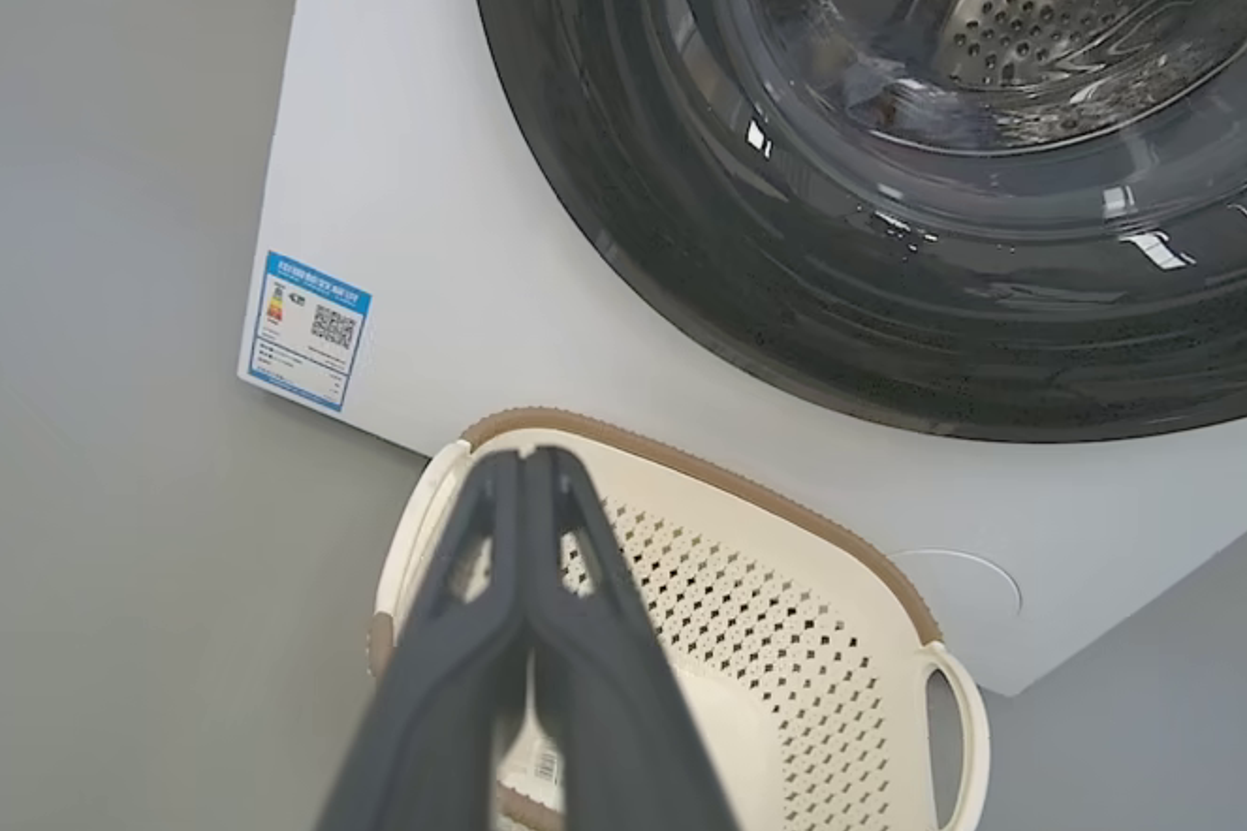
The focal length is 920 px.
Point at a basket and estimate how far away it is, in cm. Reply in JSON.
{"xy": [787, 610], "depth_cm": 53.7}
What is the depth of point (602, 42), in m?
0.380
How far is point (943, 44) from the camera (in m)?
0.408
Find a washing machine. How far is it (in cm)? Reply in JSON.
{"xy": [1003, 55], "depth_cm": 40.4}
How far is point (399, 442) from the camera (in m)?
0.596
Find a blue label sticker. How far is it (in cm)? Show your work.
Position in the image: (309, 318)
Edges: (255, 317), (358, 347)
Apparent size = √((358 − 255)² + (347 − 317)²) = 107 px
Physical size ≈ 6.6 cm
Distance from the camera = focal length × physical size / apparent size = 920 × 6.6 / 107 = 56.7 cm
